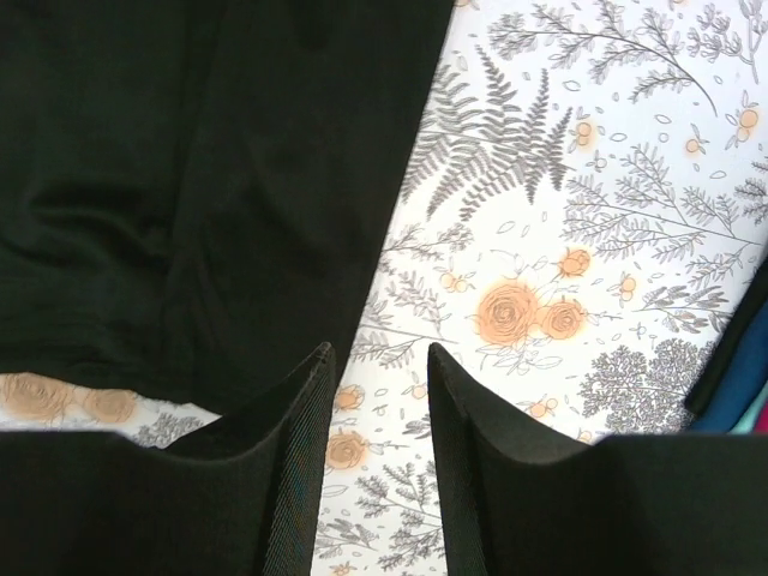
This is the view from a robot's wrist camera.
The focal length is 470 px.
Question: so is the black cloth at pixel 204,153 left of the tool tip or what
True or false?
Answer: true

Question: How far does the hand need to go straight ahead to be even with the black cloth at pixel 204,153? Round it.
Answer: 14 cm

